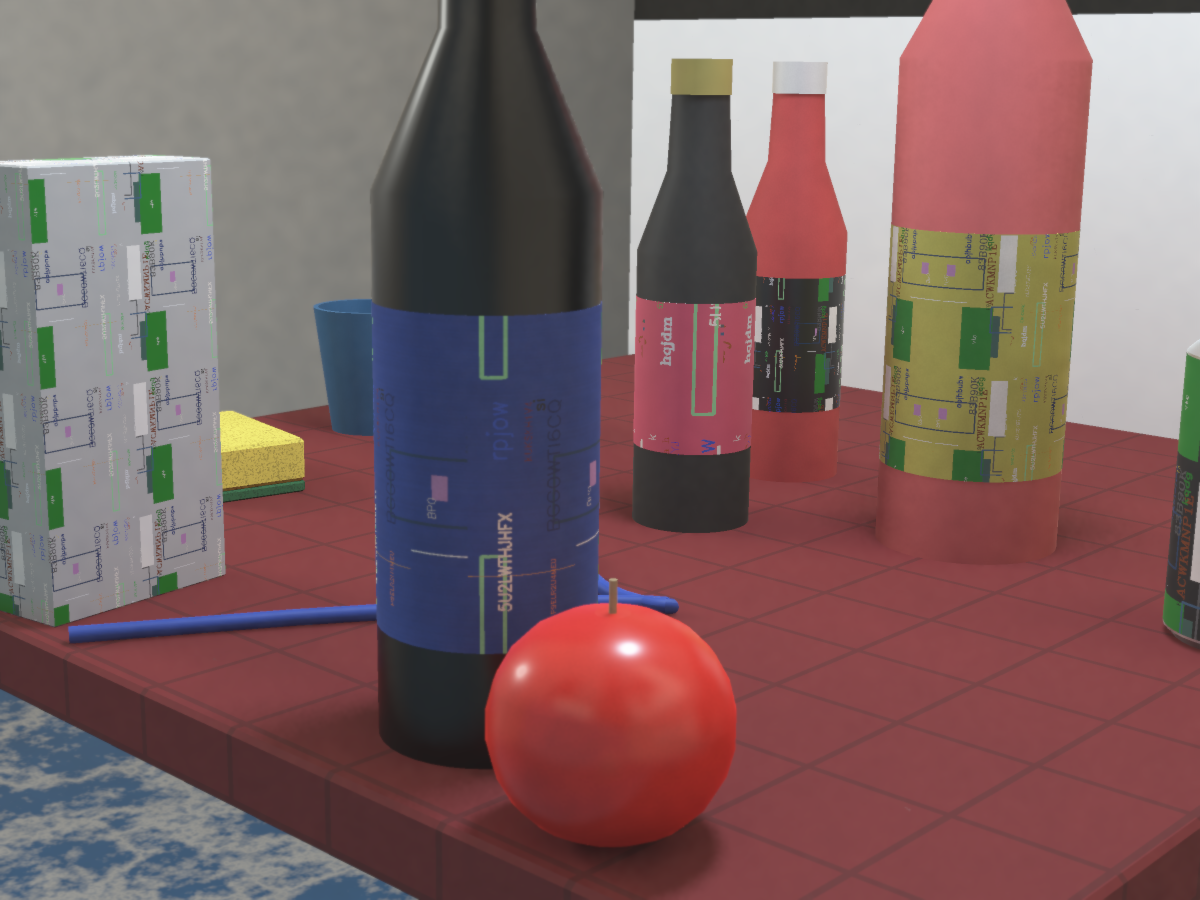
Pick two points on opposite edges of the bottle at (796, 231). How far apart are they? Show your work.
True size ~ 23.1 cm
Endpoints: (794, 62), (800, 481)
Size in the image = sqrt((800 - 794)**2 + (481 - 62)**2) = 419 px
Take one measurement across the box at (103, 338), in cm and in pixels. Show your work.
True size ~ 18.8 cm
Endpoints: (97, 157), (113, 609)
Size in the image = sqrt((113 - 97)**2 + (609 - 157)**2) = 452 px
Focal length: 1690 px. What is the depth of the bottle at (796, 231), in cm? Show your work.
Distance from the camera = focal length * true size / size in the image = 1690 * 23.1 / 419 = 93.2 cm
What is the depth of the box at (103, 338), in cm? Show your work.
Distance from the camera = focal length * true size / size in the image = 1690 * 18.8 / 452 = 70.3 cm
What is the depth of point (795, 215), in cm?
92.2
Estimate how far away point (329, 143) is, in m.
3.966
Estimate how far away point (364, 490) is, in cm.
92.0
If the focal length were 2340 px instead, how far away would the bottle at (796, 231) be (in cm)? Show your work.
Distance from the camera = focal length * true size / size in the image = 2340 * 23.1 / 419 = 129.0 cm
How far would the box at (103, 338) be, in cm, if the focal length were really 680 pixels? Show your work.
Distance from the camera = focal length * true size / size in the image = 680 * 18.8 / 452 = 28.3 cm
